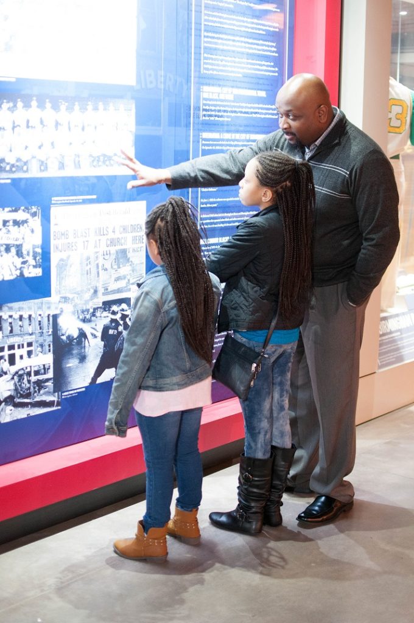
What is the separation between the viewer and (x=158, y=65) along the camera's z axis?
368cm

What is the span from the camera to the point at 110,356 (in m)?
3.73

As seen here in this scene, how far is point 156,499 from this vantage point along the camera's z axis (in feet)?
9.78

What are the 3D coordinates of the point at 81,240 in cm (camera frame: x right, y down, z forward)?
(-53, -30, 348)

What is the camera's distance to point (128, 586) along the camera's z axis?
290 cm

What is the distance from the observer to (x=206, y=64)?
3.93m

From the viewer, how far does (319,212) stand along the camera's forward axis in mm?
3279

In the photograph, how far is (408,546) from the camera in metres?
3.29

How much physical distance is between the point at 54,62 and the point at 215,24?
3.36 feet

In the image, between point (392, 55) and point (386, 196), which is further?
point (392, 55)

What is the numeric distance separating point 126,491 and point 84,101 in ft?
5.56

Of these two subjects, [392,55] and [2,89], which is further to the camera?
[392,55]

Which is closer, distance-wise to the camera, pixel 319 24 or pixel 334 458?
pixel 334 458

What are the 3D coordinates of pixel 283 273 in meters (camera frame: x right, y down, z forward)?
(0.29, -0.14, 3.08)

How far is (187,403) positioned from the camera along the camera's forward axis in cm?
295

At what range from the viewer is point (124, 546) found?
3100mm

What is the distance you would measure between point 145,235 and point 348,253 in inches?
35.7

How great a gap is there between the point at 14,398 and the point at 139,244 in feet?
2.98

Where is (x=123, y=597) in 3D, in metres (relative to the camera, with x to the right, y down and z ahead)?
(-0.29, 0.98, 2.82)

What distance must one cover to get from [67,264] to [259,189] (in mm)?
915

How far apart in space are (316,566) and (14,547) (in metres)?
1.16
